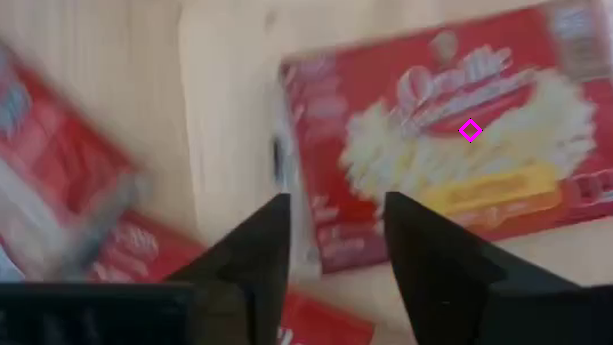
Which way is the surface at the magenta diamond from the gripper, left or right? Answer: right
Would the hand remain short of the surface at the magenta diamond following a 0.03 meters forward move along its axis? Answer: yes
